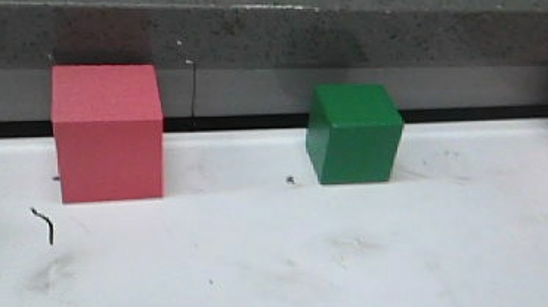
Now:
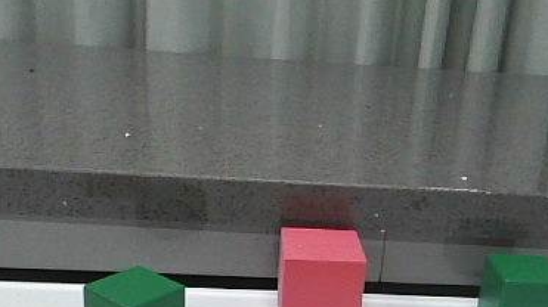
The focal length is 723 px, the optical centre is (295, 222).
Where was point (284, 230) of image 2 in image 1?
[56, 71]
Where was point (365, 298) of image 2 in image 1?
[172, 144]
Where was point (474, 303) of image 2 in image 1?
[303, 137]
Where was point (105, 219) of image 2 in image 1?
out of view
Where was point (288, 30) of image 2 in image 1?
out of view
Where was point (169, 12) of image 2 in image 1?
out of view
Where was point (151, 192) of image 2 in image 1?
out of view
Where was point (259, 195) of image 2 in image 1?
[16, 23]
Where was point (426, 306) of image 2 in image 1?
[246, 147]
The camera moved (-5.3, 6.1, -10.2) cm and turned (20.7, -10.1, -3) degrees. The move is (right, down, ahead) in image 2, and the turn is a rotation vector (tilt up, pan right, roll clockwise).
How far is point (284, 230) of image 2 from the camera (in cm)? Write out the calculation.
In image 1: (56, 71)
Lens distortion: small
With the camera's turn undone = (56, 71) rotated by (-20.7, 10.1, 3) degrees = (195, 328)
Shift in y = 328 - 230 = 98 px
Pixels from centre = 328 - 222 = 106 px
Depth = (focal length * move down - pixels from centre * move ahead) / shift = (723 * 6.1 - 106 * (-10.2)) / 98 = (4410.3 - (-1081.2)) / 98 = 5491.5 / 98 = 56.0 cm
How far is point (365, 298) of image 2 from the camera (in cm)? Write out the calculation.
In image 1: (172, 144)
Lens distortion: small
With the camera's turn undone = (172, 144) rotated by (-20.7, 10.1, 3) degrees = (298, 406)
Shift in y = 406 - 298 = 108 px
Pixels from centre = 406 - 222 = 184 px
Depth = (focal length * move down - pixels from centre * move ahead) / shift = (723 * 6.1 - 184 * (-10.2)) / 108 = (4410.3 - (-1876.8)) / 108 = 6287.1 / 108 = 58.2 cm
